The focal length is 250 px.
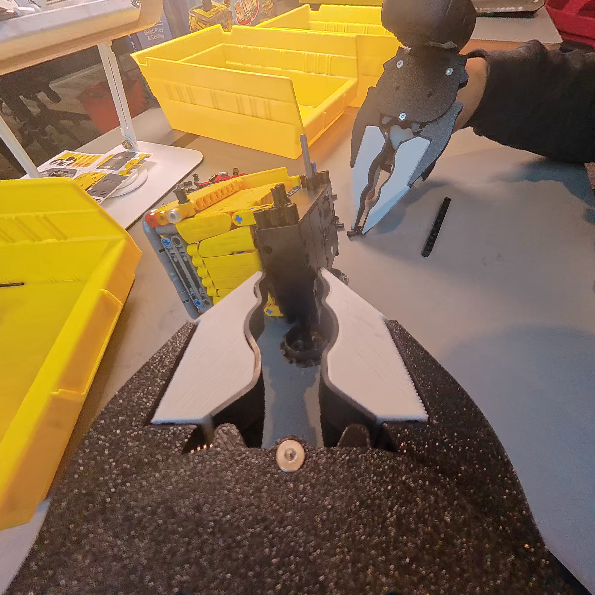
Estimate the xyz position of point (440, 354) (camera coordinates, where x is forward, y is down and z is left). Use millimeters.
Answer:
(206, 47, -118)

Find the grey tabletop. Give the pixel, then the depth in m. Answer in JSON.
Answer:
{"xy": [450, 322], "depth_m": 0.222}

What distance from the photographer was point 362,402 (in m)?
0.067

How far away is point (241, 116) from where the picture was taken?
36.8 centimetres

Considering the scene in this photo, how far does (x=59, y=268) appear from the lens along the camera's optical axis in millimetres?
248

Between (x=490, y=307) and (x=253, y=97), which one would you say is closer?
(x=490, y=307)

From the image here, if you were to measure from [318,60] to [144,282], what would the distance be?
0.475 meters

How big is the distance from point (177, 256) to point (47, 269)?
0.199 metres

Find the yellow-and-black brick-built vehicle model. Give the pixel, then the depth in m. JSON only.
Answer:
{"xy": [257, 238], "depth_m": 0.128}

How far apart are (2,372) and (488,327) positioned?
41.3cm

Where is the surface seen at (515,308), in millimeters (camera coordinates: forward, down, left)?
(228, 10, -199)

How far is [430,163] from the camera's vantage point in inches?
9.25

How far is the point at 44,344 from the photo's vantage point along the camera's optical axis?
0.724ft

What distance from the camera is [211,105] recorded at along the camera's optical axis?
37.8 centimetres

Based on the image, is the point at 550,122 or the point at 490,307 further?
the point at 550,122

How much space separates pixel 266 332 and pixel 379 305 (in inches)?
4.28

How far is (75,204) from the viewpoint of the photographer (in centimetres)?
20.0

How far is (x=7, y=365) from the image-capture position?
21.1 cm

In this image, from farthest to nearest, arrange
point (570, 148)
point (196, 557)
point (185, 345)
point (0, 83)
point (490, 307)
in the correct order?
1. point (0, 83)
2. point (570, 148)
3. point (490, 307)
4. point (185, 345)
5. point (196, 557)
